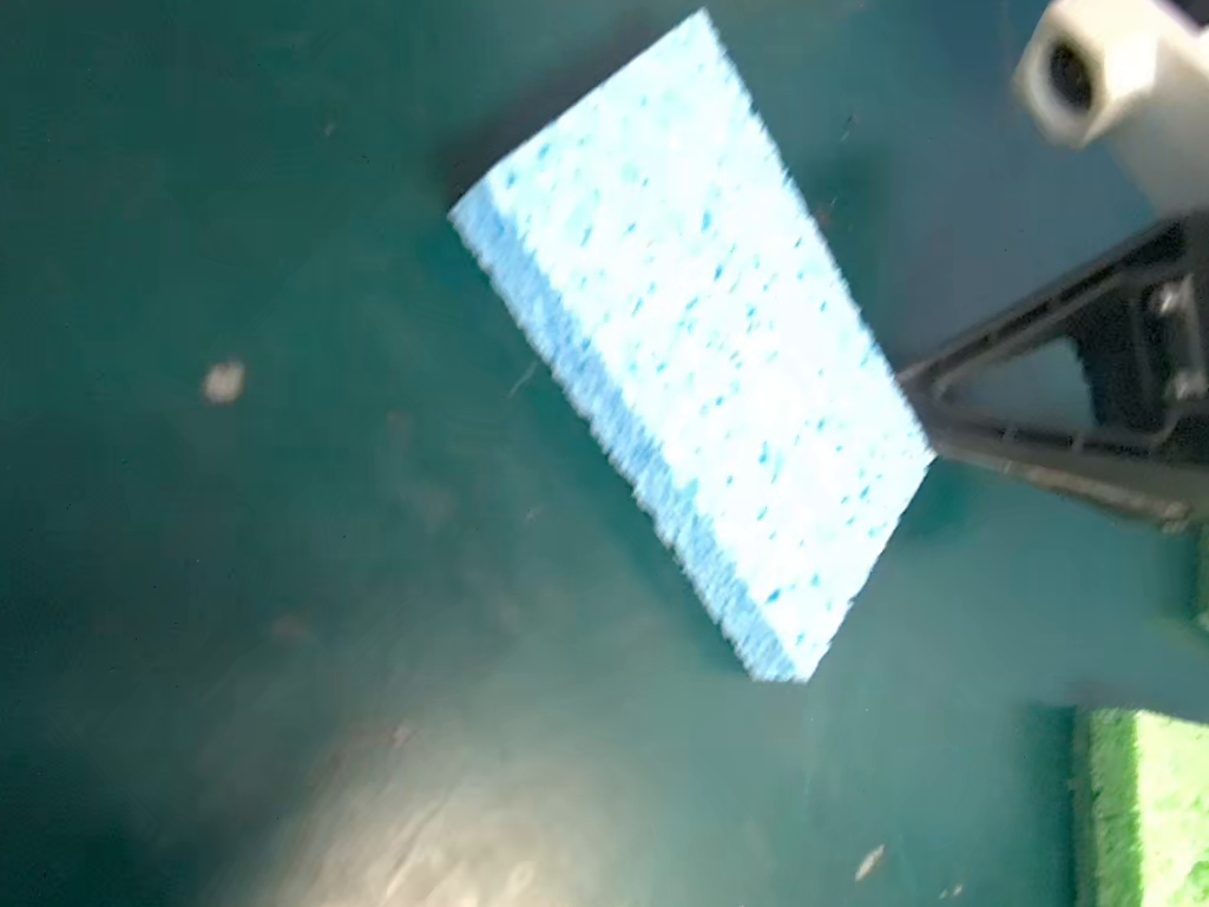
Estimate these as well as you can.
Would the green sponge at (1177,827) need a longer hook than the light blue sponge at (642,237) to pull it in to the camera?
yes
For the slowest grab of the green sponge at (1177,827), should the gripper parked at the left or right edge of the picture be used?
left
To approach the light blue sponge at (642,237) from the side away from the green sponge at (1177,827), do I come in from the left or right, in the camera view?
left
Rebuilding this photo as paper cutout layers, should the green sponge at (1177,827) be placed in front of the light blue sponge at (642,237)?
no
